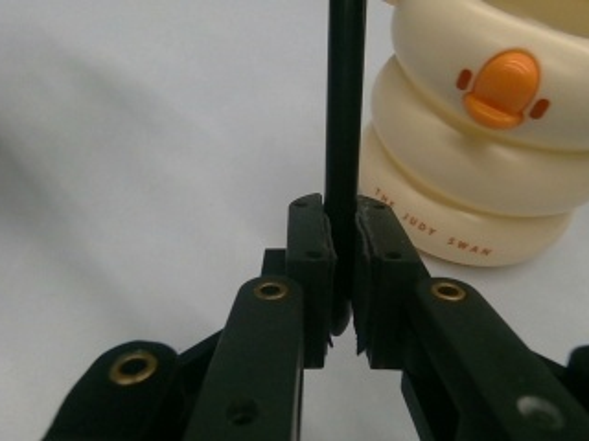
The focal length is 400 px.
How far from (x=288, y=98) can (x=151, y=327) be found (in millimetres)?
166

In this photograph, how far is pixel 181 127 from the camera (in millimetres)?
220

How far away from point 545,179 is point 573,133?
0.064 feet

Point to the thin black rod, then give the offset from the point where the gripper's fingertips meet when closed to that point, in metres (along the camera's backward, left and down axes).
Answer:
(343,111), offset (0.040, 0.003, -0.026)

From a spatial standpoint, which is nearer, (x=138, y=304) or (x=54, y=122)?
(x=138, y=304)

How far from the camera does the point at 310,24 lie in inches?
12.99

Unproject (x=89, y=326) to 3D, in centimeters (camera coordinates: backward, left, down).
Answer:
(-14.2, 7.2, 3.7)

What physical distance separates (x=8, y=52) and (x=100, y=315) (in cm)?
20.2

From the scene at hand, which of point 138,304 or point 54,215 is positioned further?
point 54,215

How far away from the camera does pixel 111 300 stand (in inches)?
5.87

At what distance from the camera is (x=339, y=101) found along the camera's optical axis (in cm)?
7.2

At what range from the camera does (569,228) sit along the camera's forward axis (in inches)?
7.86

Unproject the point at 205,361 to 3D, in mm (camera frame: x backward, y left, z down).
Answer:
(-65, 14, 23)

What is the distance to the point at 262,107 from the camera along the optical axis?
0.794 feet

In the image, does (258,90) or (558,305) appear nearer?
(558,305)

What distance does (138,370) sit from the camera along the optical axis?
5.6 centimetres

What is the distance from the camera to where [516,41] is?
0.357ft

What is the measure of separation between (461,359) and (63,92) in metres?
0.250
